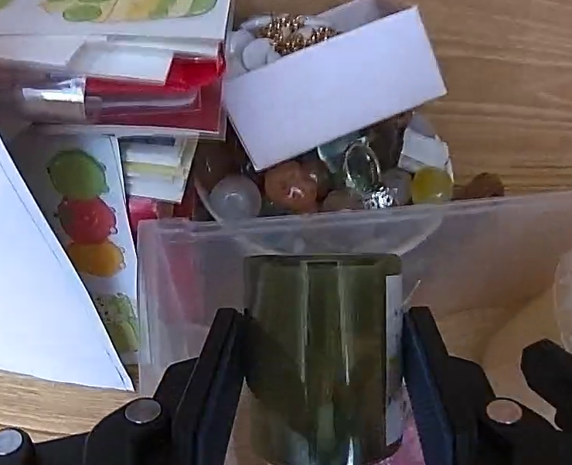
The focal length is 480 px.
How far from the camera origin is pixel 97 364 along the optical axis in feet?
0.544

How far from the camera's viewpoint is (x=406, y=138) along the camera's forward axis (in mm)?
189

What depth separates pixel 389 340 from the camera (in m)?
0.109

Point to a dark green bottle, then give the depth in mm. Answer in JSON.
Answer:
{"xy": [321, 360], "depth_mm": 104}

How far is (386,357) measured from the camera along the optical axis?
0.352ft

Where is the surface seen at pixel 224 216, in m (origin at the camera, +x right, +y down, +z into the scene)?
(-0.022, -0.006, 0.168)

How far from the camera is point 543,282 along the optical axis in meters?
0.200

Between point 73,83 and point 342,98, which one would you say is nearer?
point 73,83

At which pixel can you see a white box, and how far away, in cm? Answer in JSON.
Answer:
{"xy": [333, 81], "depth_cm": 14.7}

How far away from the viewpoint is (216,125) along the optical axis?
0.379ft

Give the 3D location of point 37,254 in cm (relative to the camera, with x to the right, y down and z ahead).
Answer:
(-6.6, 0.6, 11.3)

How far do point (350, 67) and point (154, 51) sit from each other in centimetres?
7.4

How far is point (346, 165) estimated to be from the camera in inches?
6.67

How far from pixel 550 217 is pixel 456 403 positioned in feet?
0.356

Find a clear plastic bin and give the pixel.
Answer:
(557,209)

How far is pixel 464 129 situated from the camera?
10.00 inches

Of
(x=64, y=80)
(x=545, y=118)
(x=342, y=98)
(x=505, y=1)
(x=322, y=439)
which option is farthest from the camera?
(x=545, y=118)

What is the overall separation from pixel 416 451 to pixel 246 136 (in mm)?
122

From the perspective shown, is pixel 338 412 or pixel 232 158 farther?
pixel 232 158

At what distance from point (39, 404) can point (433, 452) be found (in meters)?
0.164
